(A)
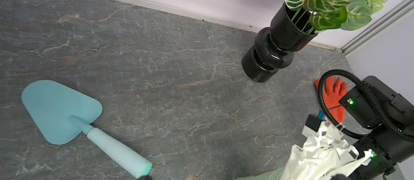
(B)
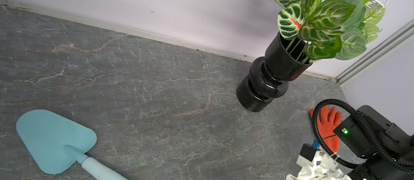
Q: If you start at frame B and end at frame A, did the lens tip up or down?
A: down
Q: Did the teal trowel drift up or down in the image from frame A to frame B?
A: down
